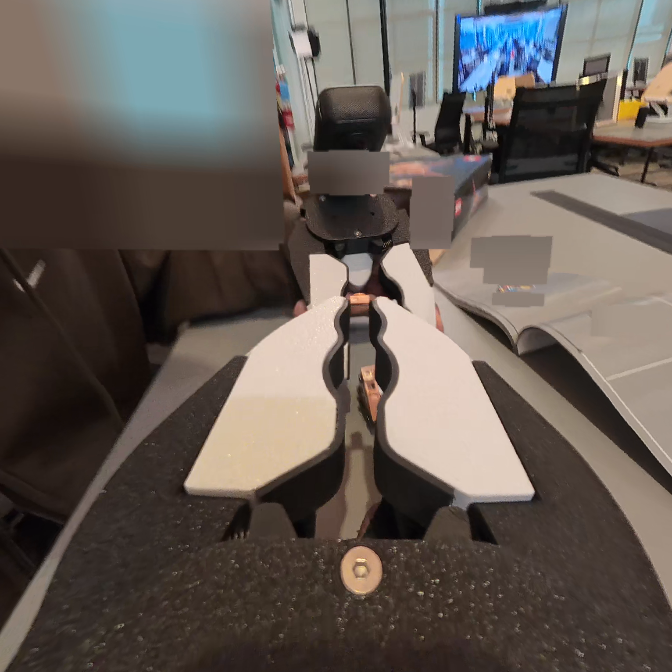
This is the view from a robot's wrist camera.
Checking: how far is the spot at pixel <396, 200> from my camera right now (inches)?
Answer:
21.6 inches.
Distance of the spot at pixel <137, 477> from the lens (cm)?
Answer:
7.0 centimeters.
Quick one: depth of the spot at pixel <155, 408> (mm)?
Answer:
303 millimeters.
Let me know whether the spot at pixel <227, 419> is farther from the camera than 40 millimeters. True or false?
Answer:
True.
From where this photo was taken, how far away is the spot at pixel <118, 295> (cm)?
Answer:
34.4 centimeters.
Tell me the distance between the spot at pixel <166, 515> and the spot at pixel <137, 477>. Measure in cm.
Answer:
1.1 centimeters.
